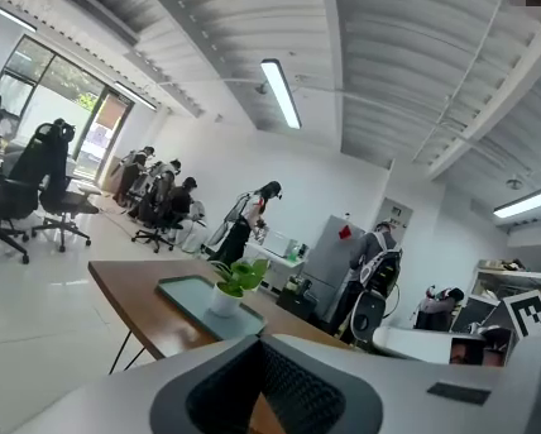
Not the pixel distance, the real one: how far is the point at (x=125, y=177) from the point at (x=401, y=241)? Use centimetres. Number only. 532.5
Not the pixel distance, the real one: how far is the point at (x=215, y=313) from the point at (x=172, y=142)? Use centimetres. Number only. 525.8
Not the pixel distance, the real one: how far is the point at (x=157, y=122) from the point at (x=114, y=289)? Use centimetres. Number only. 587.5
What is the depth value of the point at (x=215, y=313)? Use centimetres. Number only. 53.0
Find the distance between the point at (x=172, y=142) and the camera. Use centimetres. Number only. 459.3
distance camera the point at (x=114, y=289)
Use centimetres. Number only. 39.6
